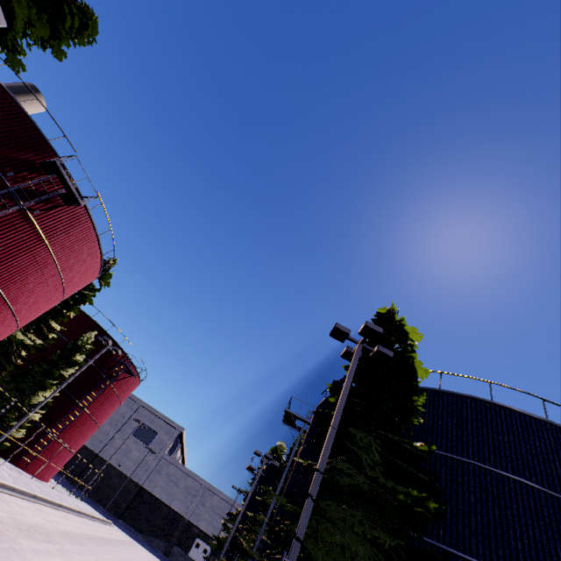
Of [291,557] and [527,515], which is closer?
[291,557]

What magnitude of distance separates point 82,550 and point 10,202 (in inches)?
734

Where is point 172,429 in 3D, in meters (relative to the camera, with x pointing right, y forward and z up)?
(-21.71, 56.25, -29.97)

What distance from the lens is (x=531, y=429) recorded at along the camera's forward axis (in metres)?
11.8

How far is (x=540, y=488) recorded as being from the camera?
10.2 metres

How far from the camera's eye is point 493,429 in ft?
39.2

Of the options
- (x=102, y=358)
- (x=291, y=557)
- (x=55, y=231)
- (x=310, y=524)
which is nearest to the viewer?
(x=291, y=557)

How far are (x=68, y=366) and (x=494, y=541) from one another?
30.7 m

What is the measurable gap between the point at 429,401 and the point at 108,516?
55005 mm

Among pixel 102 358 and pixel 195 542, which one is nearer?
pixel 102 358

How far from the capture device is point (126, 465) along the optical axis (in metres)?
50.8

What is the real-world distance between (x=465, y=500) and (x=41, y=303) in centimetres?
2523

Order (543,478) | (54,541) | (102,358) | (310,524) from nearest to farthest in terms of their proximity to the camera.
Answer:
1. (310,524)
2. (543,478)
3. (54,541)
4. (102,358)

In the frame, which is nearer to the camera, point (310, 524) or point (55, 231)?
point (310, 524)

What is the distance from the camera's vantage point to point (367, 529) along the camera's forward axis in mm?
7320

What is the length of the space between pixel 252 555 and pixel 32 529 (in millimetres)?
11991

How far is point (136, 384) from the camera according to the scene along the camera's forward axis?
35.8 meters

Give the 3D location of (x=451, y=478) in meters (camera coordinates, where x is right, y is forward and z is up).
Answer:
(6.65, 10.89, -7.67)

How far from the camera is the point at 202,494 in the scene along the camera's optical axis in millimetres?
50375

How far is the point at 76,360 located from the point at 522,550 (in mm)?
30699

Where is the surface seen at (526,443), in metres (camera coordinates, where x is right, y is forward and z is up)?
(10.00, 11.41, -6.65)

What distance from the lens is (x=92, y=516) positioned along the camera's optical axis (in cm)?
2812

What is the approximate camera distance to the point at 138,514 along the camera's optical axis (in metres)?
49.7
